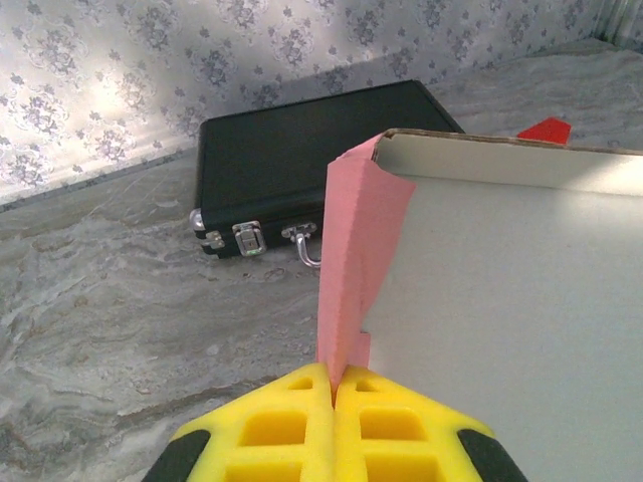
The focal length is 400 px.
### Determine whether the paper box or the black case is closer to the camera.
paper box

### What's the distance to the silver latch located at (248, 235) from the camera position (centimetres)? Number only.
38.2

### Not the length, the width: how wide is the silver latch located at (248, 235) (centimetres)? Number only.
2.6

